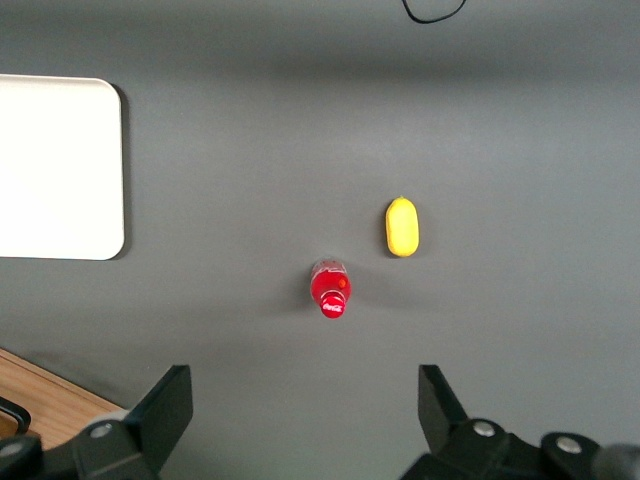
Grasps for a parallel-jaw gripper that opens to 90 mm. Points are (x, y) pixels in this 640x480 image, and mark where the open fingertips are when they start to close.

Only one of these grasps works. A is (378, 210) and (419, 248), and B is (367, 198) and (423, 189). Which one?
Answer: A

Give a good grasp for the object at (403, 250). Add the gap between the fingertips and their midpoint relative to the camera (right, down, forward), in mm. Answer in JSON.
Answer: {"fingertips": [[378, 227], [419, 225]], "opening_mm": 64, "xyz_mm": [114, -22, 592]}

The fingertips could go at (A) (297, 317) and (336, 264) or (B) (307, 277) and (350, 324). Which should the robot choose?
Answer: B

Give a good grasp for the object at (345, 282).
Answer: [[309, 320], [346, 267]]

